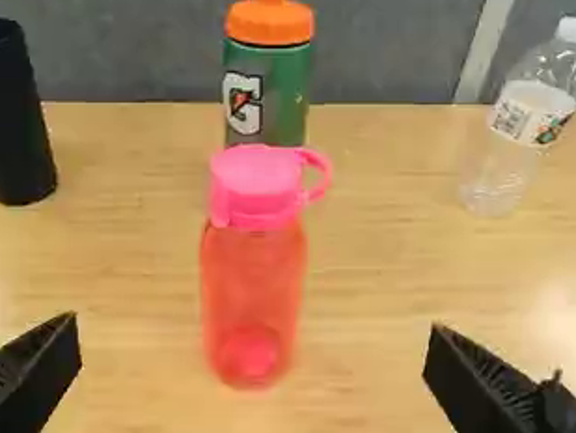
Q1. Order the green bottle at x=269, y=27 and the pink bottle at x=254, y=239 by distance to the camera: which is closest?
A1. The pink bottle sits closer.

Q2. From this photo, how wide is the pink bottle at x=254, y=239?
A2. Close to 2.3 in.

